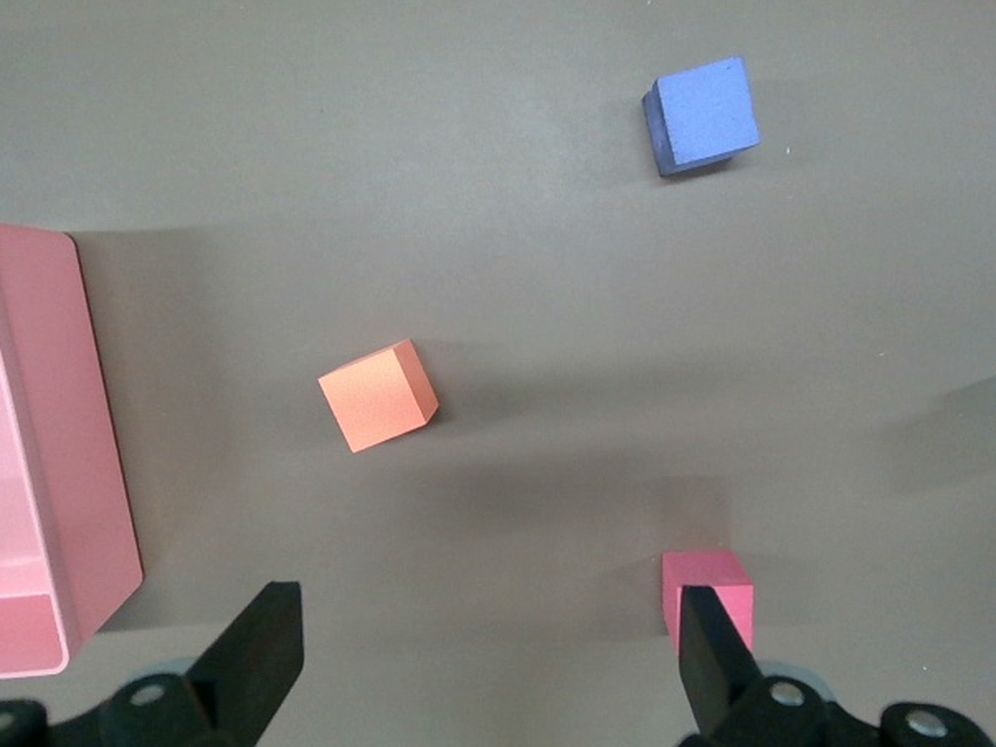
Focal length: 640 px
Q1. how far is the blue block near (x=699, y=109) off the gripper centerline, left or right? Use a full sentence.
A1. The sideways correction needed to align the end effector with the blue block near (x=699, y=109) is 12.1 cm right.

Q2. From the tips of the fingers, how far forward along the approach axis is the blue block near (x=699, y=109)? Use a full sentence.
A2. Moving straight along its axis, the tool tip reaches the level of the blue block near (x=699, y=109) after 28.1 cm.

